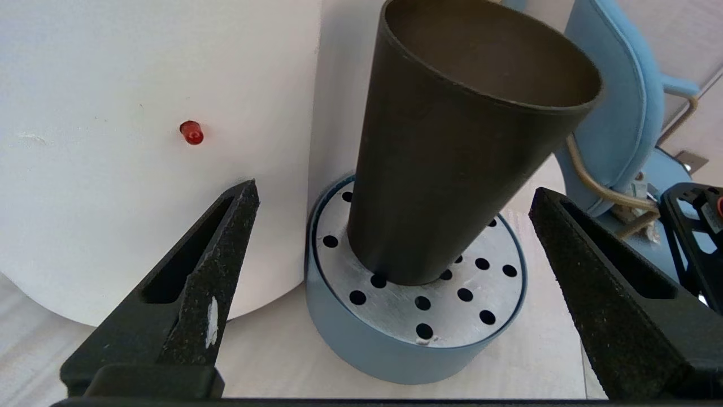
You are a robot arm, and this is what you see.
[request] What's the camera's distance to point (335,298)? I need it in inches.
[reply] Roughly 6.6 in from the viewpoint.
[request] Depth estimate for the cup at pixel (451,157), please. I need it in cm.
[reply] The cup at pixel (451,157) sits about 11.2 cm away.
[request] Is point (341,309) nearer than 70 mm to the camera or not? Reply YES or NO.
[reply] NO.
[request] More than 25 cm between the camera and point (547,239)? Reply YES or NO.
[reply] NO.
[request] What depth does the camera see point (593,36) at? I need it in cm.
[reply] Roughly 70.6 cm from the viewpoint.
